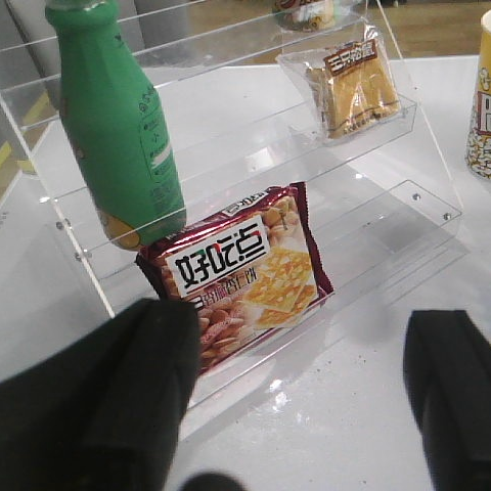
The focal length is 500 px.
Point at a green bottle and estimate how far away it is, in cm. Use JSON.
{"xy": [112, 113], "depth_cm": 32.1}
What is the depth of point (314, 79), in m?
0.460
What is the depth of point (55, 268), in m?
0.524
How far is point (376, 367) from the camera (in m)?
0.427
